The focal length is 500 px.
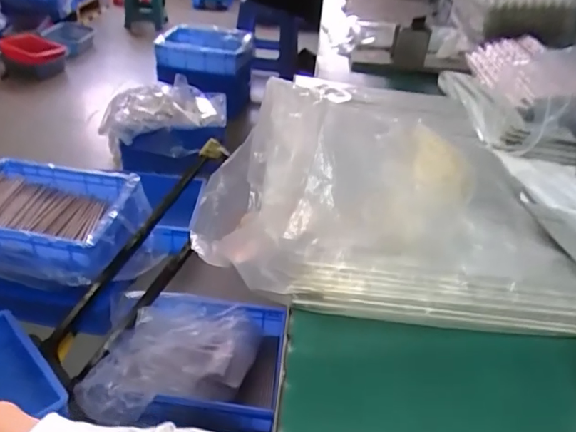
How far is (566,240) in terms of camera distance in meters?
0.467

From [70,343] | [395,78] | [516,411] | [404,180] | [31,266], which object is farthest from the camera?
[70,343]

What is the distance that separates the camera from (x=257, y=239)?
1.254 ft

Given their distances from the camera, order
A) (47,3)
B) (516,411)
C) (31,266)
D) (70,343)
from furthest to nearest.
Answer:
(47,3) > (70,343) > (31,266) > (516,411)

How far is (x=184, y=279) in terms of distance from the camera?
4.296ft

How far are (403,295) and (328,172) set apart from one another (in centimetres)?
12.6

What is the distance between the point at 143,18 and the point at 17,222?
1.774m

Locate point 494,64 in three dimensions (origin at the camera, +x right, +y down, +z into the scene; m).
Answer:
(0.350, -0.258, 0.877)

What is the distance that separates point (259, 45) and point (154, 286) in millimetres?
1834

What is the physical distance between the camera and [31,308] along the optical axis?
1.196 meters

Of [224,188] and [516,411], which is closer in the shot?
[516,411]

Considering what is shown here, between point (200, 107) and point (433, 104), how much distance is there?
4.061 ft

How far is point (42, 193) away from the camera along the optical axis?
1280mm

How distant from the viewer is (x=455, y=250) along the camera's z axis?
0.456 m

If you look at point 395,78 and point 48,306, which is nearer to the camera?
point 395,78

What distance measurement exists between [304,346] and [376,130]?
0.675 ft

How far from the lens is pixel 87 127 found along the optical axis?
218.9 cm

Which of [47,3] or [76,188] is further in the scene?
[47,3]

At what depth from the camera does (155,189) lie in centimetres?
172.7

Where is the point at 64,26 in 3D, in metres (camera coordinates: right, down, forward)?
(-1.148, -0.977, 2.476)

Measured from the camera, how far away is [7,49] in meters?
2.074

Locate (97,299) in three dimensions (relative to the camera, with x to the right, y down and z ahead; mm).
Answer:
(-470, 207, 1194)

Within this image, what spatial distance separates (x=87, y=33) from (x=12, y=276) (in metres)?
1.714
